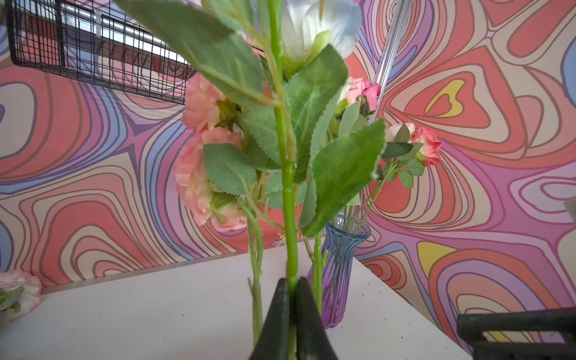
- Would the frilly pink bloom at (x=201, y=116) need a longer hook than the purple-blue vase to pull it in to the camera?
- no
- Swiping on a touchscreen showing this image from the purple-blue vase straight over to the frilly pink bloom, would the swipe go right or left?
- left
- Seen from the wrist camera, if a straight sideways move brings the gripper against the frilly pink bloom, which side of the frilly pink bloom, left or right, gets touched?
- right
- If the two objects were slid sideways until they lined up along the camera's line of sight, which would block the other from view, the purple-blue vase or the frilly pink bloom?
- the frilly pink bloom
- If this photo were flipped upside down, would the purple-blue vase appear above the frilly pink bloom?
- yes
